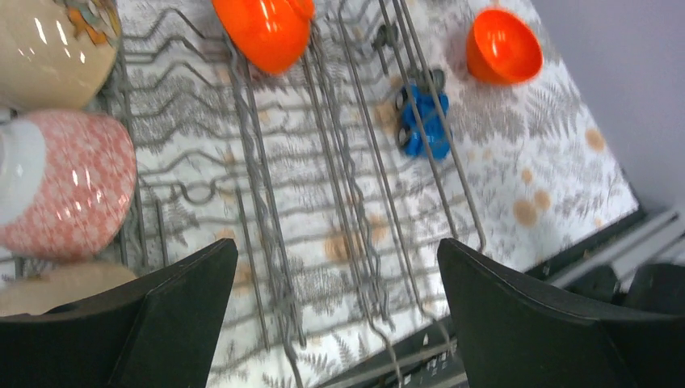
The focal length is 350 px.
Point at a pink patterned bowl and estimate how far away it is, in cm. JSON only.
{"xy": [67, 155], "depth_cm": 21.4}
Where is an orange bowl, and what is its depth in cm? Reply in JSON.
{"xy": [502, 44], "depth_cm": 47.8}
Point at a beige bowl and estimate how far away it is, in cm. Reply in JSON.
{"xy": [60, 34], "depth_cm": 23.5}
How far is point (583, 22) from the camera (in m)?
0.585
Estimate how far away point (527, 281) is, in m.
0.093
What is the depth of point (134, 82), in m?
0.333
